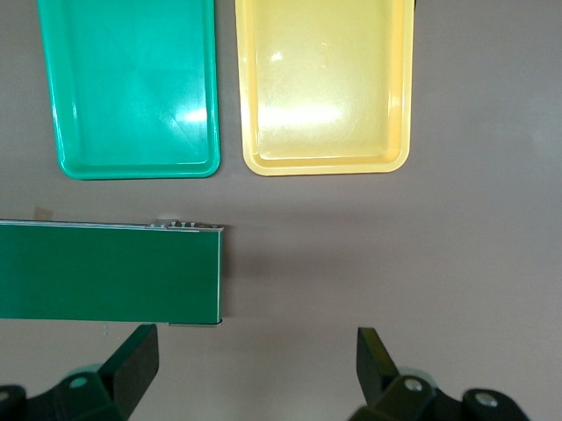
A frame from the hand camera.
Query: Determine the distance from the spot at (73, 93) to the spot at (211, 76). (in millimeters)
Result: 222 millimetres
Query: Determine the distance from the spot at (27, 169) to the spot at (126, 347). (in millimeters)
Result: 567 millimetres
Query: Determine the distance from the spot at (71, 19) to the spot at (359, 87). (in millimeters)
Result: 456 millimetres
Query: Which of the spot at (211, 76) or the spot at (126, 347) is the shorter distance from the camera?
Result: The spot at (126, 347)
Query: Give me the range from the camera to the spot at (71, 19). (in millimeters)
Result: 513 millimetres
